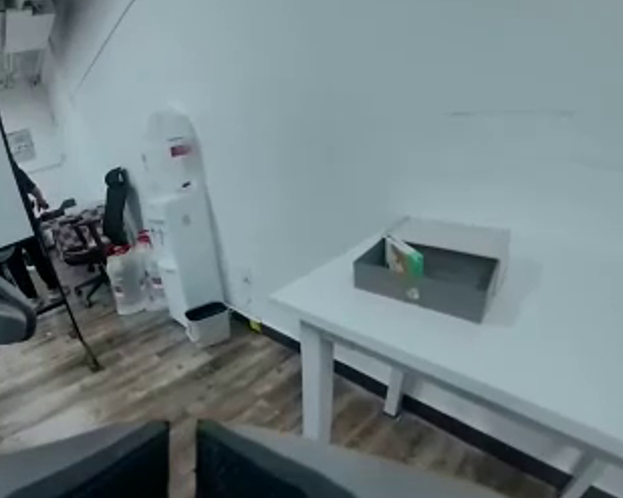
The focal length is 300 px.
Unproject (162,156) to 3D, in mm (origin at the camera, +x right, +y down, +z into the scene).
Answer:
(-735, -502, 1418)

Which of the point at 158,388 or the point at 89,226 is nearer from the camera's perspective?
the point at 158,388

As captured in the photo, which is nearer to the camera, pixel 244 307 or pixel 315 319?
pixel 315 319

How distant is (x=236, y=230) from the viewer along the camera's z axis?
5.122ft

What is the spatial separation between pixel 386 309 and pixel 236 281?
50.14 inches

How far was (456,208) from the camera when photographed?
91.7cm

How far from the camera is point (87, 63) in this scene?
2.024 meters

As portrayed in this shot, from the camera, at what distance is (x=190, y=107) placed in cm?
146.1

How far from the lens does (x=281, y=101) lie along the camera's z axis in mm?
1151

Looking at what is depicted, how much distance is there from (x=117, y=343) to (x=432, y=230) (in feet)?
5.828

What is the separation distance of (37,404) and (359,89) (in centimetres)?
200.6

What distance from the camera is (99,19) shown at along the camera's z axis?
167.9 centimetres

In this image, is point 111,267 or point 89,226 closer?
point 111,267

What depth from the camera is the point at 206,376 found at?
4.475ft

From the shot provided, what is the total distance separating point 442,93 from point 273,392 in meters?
1.250

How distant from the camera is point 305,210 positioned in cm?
126.2

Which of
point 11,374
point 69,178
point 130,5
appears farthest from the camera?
point 69,178

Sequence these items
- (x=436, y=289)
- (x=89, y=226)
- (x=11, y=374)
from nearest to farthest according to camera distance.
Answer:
(x=436, y=289)
(x=11, y=374)
(x=89, y=226)

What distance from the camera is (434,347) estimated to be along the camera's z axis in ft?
1.462

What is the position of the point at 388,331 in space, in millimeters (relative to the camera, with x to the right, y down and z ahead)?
(122, 124, 489)

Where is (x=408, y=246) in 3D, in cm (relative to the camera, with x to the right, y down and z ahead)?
(18.1, -0.5, 60.6)

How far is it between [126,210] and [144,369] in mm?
1735

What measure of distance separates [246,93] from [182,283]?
3.396 feet
